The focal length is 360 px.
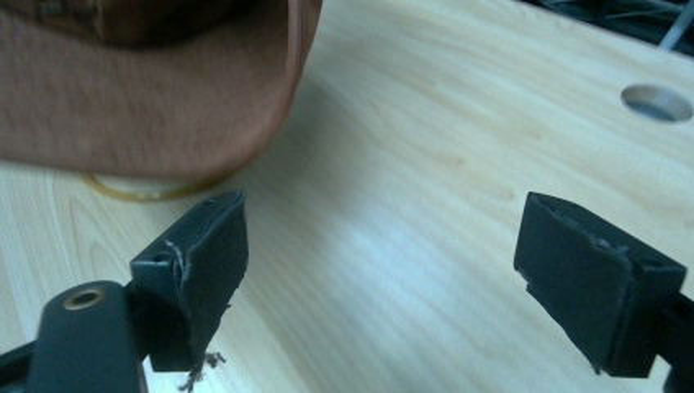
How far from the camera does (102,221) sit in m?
0.238

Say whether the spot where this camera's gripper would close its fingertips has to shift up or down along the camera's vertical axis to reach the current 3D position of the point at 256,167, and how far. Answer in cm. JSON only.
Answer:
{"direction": "up", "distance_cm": 2.7}

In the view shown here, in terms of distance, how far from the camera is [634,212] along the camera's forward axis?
0.732ft

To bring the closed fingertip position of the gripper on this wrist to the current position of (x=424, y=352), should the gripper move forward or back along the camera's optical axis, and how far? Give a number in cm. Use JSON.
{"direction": "forward", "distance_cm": 6.5}

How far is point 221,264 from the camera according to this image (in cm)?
8.0

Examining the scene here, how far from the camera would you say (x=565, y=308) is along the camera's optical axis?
0.261ft

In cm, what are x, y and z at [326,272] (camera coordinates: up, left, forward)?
(-4.5, 1.2, 20.8)

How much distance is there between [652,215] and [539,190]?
0.066m

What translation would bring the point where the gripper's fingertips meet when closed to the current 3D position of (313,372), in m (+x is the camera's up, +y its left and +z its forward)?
(-0.080, 0.025, 0.062)

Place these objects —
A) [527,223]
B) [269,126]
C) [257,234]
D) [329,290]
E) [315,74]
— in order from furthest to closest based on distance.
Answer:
[315,74], [257,234], [329,290], [269,126], [527,223]

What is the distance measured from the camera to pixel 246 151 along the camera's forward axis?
0.176 m

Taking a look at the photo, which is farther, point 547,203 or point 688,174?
point 688,174

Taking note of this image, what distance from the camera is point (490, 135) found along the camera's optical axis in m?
0.274

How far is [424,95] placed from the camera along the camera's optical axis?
30.9 centimetres

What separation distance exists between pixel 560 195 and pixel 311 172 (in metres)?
0.169

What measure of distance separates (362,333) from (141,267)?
0.467ft

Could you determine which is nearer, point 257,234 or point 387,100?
point 257,234

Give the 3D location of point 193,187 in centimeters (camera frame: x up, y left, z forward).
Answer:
(0.6, 10.8, 25.3)

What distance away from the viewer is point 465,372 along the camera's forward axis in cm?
17.2

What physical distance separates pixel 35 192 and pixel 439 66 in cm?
34.7

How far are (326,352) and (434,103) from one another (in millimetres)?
217

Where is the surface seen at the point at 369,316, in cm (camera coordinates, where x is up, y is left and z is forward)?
(-6.5, -1.2, 19.1)

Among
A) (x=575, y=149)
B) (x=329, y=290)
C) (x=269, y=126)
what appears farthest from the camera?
(x=575, y=149)

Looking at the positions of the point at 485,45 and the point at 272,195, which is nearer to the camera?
the point at 272,195

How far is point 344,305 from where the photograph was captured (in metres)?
0.195

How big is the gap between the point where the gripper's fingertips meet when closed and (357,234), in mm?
111

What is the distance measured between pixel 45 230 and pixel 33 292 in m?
0.047
